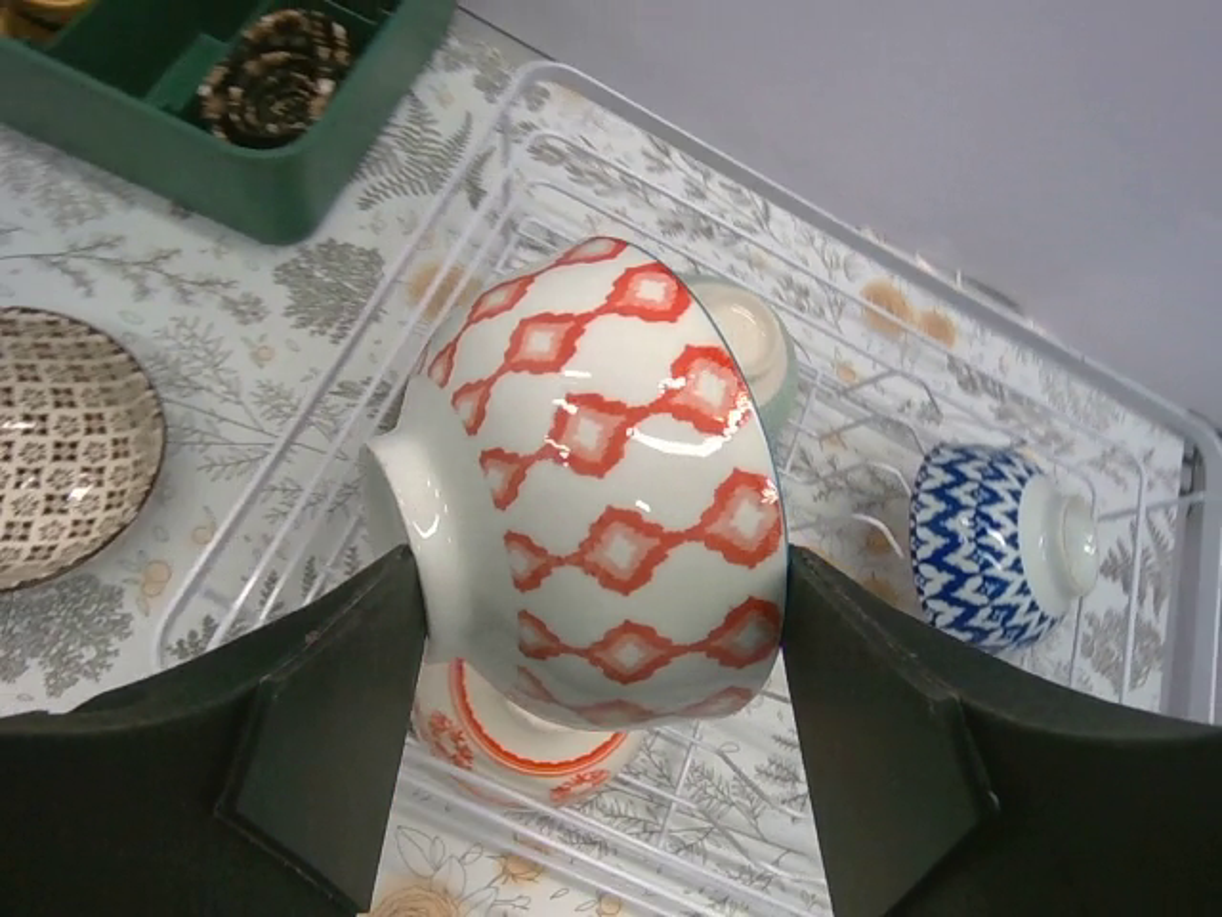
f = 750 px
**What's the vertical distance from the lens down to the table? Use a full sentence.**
The camera is 14.7 inches above the table.

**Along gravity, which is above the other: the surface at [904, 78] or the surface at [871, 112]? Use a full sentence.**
The one that's higher is the surface at [904, 78].

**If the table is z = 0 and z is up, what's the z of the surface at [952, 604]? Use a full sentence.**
The surface at [952, 604] is 3.0 inches above the table.

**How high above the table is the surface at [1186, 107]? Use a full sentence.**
Measured up from the table, the surface at [1186, 107] is at 6.2 inches.

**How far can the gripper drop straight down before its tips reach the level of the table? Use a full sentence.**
To bring its tips level with the table, the hand must descend 9.1 inches.

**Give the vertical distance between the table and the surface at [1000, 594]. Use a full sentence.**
Measured up from the table, the surface at [1000, 594] is at 3.6 inches.

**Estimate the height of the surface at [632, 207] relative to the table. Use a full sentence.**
Measured up from the table, the surface at [632, 207] is at 0.0 inches.

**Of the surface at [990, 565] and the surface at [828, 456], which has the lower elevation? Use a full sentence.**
Of the surface at [990, 565] and the surface at [828, 456], the surface at [828, 456] is lower.

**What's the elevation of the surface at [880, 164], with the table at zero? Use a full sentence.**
The surface at [880, 164] is 1.5 inches above the table.

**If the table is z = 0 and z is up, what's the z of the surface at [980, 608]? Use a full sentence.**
The surface at [980, 608] is 3.3 inches above the table.

